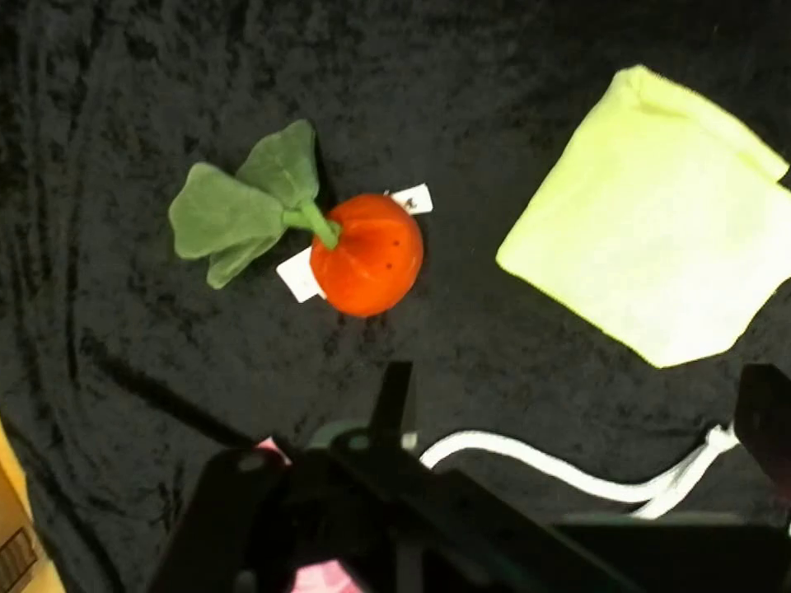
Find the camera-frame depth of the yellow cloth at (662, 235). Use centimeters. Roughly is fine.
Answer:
44 cm.
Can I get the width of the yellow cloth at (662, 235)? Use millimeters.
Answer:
193 mm.
